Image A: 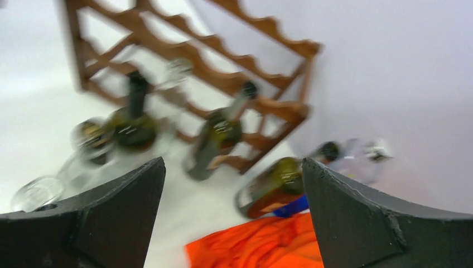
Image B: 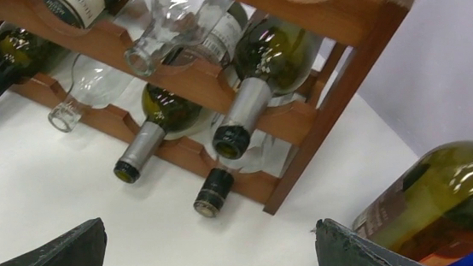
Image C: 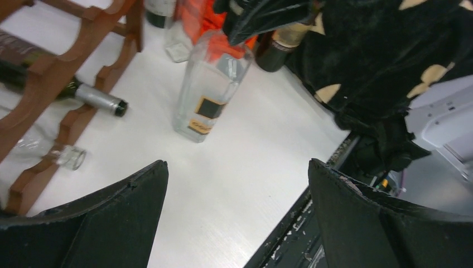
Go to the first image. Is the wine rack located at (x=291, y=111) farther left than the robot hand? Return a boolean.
False
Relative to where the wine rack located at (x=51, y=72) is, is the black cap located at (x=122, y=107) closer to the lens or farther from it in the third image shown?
Farther
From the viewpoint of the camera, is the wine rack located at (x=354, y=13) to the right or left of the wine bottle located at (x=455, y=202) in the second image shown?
Left
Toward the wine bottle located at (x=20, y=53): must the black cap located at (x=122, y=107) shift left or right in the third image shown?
Left
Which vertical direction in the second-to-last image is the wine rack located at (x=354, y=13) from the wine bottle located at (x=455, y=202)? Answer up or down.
Up
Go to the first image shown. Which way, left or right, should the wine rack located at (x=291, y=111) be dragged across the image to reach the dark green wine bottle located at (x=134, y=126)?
Left
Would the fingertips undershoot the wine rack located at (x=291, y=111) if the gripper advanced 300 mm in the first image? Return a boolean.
False
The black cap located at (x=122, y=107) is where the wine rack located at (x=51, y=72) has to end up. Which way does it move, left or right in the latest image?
Right
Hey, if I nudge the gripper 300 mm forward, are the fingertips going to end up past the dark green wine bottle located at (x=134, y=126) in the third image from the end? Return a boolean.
True
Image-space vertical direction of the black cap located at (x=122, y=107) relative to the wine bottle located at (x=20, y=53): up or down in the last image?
Down
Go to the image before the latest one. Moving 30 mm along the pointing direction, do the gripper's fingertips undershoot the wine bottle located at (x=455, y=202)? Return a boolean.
True
